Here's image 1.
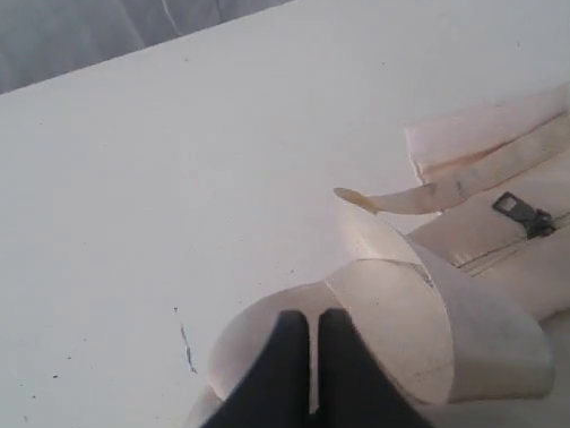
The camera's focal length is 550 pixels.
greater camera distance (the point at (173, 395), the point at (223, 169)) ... the point at (223, 169)
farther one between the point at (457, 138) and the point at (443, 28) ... the point at (443, 28)
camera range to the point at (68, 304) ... 13.5 inches
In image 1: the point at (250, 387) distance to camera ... 3.4 inches
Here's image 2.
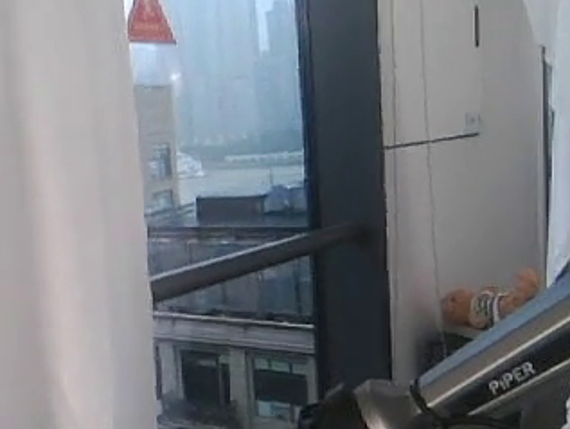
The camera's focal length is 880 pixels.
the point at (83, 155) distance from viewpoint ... 39.6 inches
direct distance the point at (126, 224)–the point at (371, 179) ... 57.0 inches
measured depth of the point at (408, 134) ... 98.8 inches
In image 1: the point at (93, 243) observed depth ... 14.3 inches
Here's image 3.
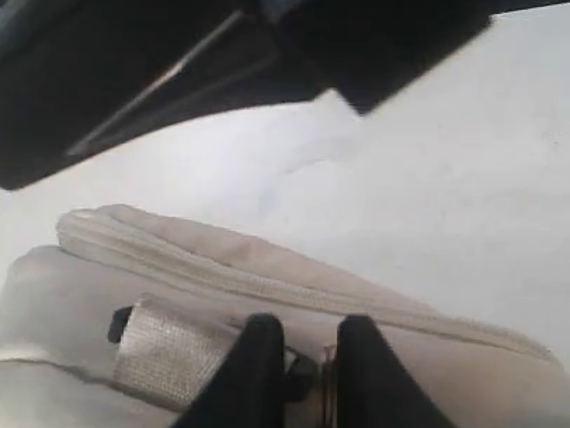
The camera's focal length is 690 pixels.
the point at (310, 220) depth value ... 20.5 inches
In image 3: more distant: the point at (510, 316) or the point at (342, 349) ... the point at (510, 316)
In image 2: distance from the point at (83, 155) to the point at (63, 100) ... 2.6 inches
